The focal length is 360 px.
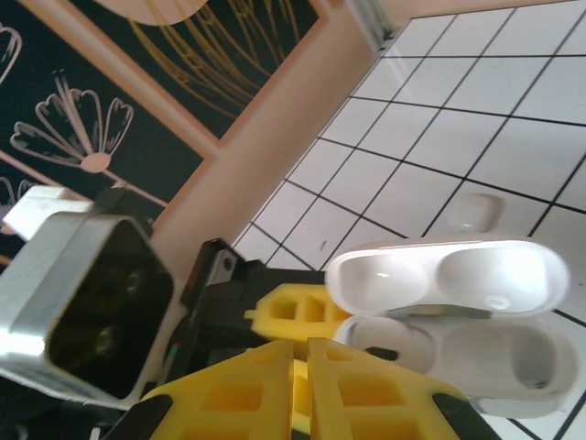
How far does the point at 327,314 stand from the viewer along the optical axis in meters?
0.126

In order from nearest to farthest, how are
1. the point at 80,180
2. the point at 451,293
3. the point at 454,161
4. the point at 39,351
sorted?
the point at 39,351 → the point at 451,293 → the point at 454,161 → the point at 80,180

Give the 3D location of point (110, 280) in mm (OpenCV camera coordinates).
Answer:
(-47, 15, 93)

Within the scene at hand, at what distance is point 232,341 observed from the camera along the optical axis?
0.441ft

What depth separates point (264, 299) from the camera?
0.439 ft

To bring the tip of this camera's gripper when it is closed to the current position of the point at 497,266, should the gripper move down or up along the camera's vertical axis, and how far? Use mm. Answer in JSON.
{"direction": "up", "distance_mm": 24}

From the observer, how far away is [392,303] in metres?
0.105

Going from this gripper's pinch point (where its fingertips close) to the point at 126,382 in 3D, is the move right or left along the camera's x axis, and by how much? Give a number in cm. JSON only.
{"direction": "left", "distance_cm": 4.8}

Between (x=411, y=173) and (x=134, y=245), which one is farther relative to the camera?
(x=411, y=173)

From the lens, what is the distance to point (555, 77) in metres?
0.439

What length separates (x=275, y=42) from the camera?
658mm

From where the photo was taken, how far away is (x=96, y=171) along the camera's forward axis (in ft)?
1.856

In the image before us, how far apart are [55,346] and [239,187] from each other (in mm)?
638

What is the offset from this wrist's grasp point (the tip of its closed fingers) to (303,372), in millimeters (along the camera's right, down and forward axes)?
(1, 13, 22)

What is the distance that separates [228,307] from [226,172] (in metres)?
0.571

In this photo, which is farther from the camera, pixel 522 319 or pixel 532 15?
pixel 532 15

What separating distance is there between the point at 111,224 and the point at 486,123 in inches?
19.46

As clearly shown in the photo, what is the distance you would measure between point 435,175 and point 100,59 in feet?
1.644

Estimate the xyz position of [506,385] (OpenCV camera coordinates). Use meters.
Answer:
(0.052, 0.039, 0.087)

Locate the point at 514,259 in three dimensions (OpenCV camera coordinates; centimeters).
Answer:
(5.4, 0.9, 8.8)

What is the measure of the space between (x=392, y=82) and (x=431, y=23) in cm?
14.3

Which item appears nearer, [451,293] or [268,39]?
[451,293]

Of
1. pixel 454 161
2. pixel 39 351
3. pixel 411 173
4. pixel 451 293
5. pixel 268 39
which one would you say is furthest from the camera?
pixel 268 39

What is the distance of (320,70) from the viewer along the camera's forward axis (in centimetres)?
72.4

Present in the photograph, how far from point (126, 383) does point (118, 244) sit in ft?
0.130

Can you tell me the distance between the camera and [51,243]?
9.1cm

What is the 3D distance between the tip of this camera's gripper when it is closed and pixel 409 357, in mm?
30
